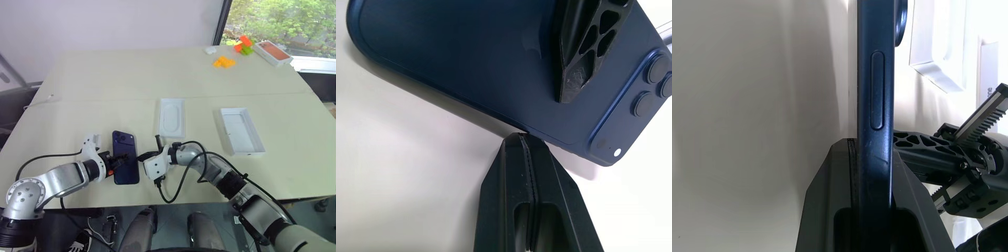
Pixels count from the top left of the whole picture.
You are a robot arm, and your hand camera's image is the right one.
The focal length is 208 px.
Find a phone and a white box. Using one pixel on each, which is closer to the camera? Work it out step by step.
Phone: at (876, 105), depth ≈ 5.9 cm
White box: at (990, 73), depth ≈ 35.2 cm
Comparison: 5.9 < 35.2
Answer: phone
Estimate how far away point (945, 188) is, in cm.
13.7
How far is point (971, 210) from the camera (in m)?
0.13
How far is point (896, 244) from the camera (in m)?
0.06
